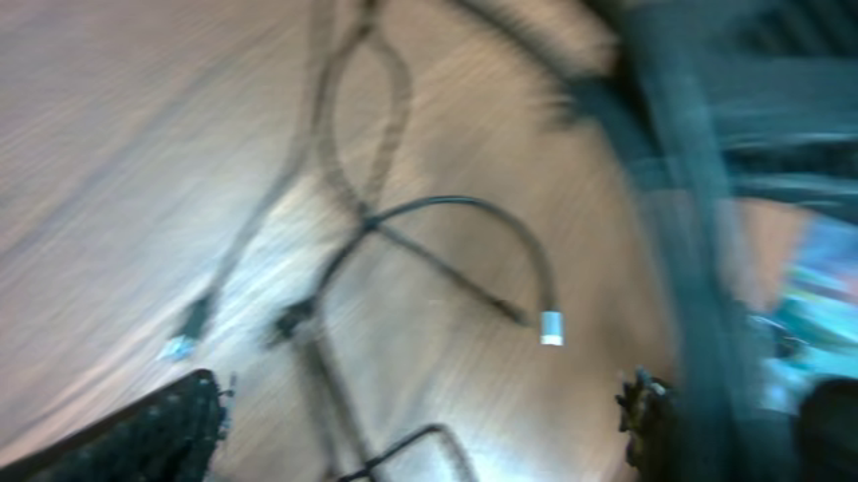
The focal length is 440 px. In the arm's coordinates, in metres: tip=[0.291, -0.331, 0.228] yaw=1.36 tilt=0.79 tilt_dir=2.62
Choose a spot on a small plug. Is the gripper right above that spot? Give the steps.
Small plug: pixel (553, 316)
Where the gripper would land: (331, 375)
Offset right in the picture ≈ 0.185 m
Offset up in the picture ≈ 0.050 m
Picture right, in the arm's axes = (cos(yaw), sin(yaw)) = (cos(1.36), sin(1.36)) = (0.209, 0.978)
Picture up, in the arm's axes = (-sin(yaw), cos(yaw)) = (-0.978, 0.209)
Move = offset right · picture right + offset up · picture up = 0.185 · (0.209, 0.978) + 0.050 · (-0.978, 0.209) = (-0.010, 0.191) m
Target = tip + move = (0.291, -0.331) + (-0.010, 0.191) = (0.281, -0.140) m
Distance to move = √((-0.010)² + 0.191²) = 0.191 m
Lined up (within 0.02 m)? 0.191 ≥ 0.02, so no
